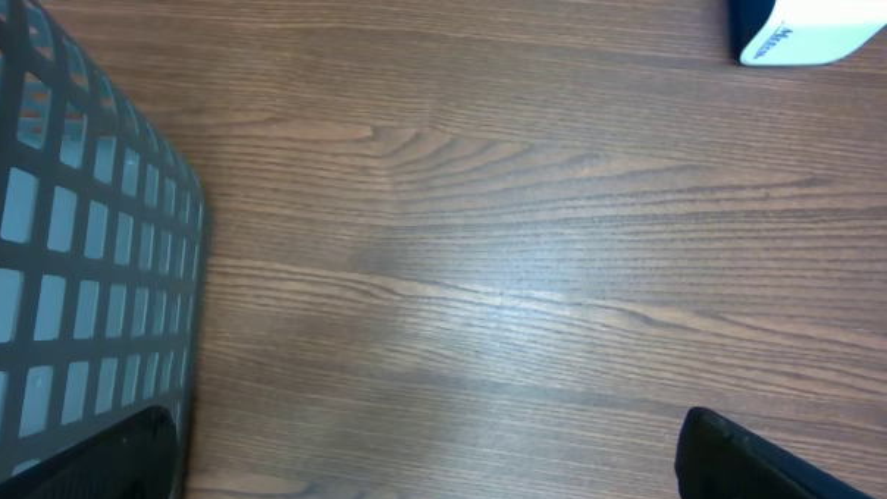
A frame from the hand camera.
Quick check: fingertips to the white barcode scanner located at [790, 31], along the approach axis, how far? 32.4 centimeters
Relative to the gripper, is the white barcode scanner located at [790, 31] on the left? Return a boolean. False
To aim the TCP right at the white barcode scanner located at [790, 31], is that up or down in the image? Up
